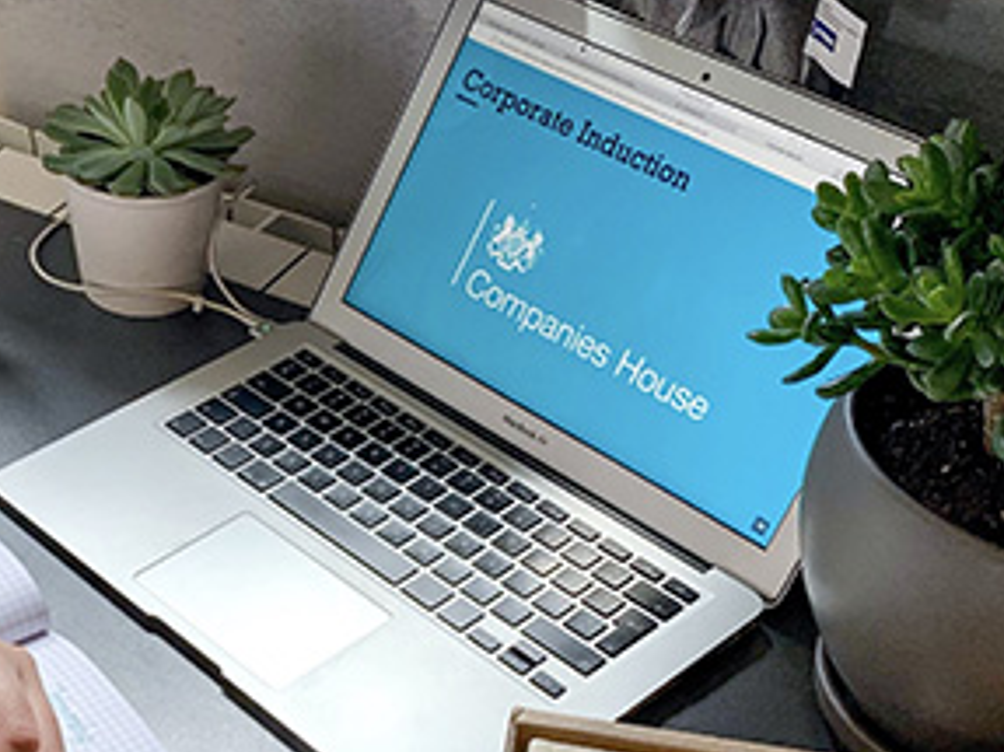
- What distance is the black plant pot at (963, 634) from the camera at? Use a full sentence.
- The camera is separated from the black plant pot at (963, 634) by 0.91 m.
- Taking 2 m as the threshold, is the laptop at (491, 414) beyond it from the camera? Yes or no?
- No.
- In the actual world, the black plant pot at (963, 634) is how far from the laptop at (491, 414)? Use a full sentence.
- Measured in 3D, the distance from the black plant pot at (963, 634) to the laptop at (491, 414) is 0.29 m.
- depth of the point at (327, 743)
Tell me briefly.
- The scene depth at the point at (327, 743) is 0.99 m.
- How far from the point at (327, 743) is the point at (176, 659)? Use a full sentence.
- The 3D distance between the point at (176, 659) and the point at (327, 743) comes to 0.08 m.
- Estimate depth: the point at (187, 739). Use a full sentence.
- From the viewpoint of this photo, the point at (187, 739) is 1.00 m away.
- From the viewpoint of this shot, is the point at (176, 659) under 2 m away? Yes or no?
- Yes.
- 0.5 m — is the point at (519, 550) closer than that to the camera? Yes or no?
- No.
